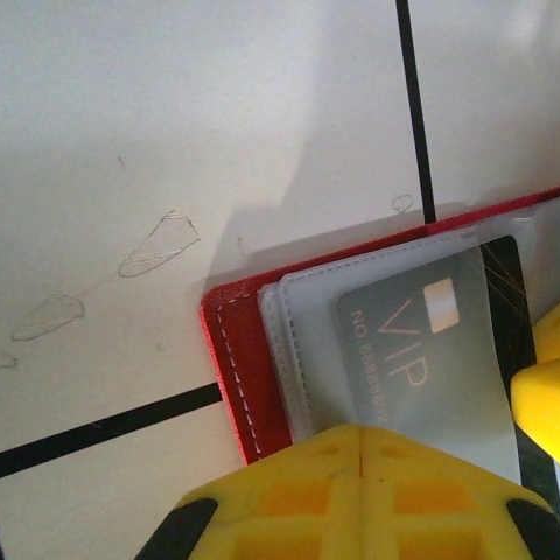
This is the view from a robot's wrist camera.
From the camera's perspective on the wrist, up or down to point at the grey VIP credit card @ (x=426, y=350)?
up

Are you pointing at the open red card holder @ (x=240, y=364) closely enough that the miss is under 40 millimetres? Reply YES or NO.
YES

Would the gripper still be short of the grey VIP credit card @ (x=426, y=350) after advancing 7 millimetres in the direction it points? Reply YES or NO.
YES

